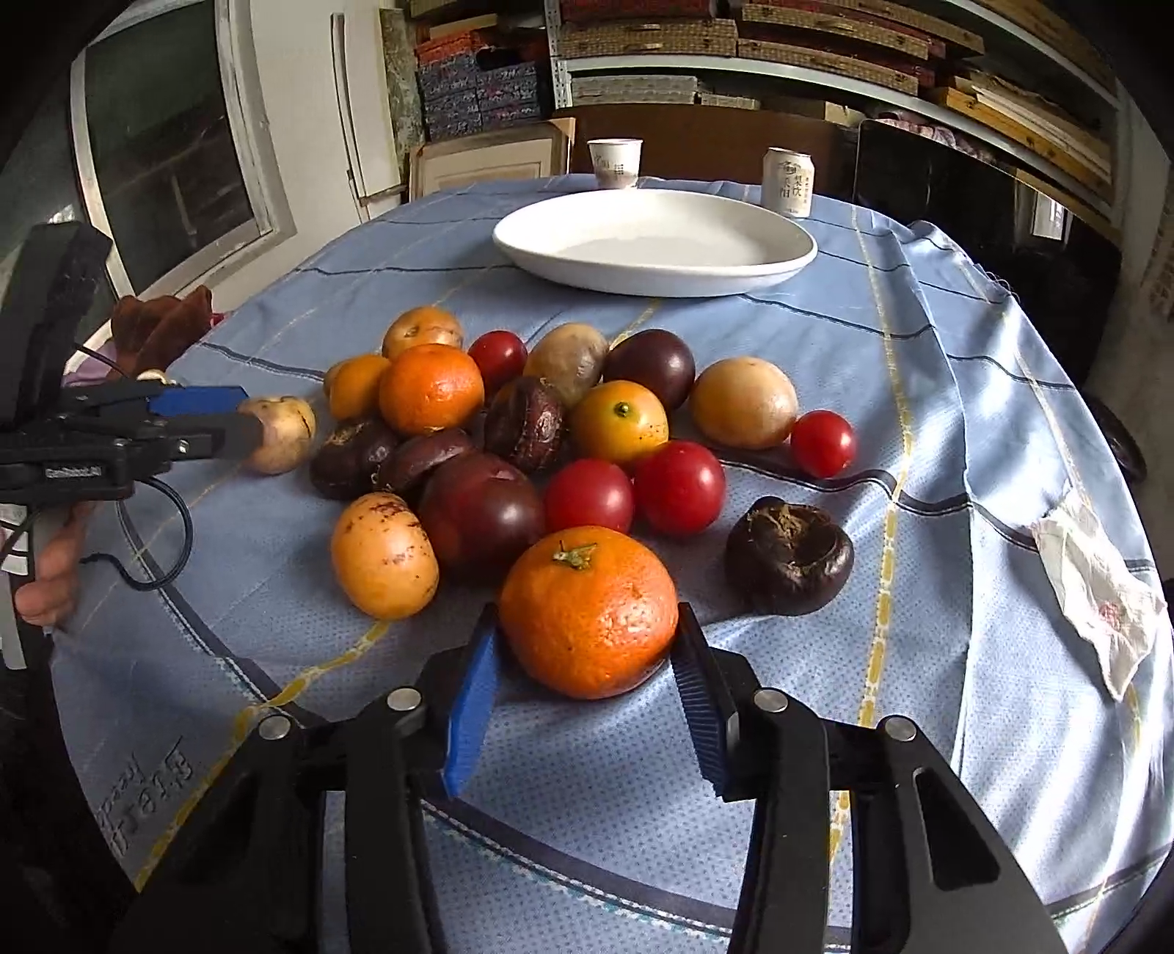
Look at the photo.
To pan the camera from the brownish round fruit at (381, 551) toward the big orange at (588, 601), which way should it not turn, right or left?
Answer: Left.
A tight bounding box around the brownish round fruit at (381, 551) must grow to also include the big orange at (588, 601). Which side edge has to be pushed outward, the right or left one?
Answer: Right.
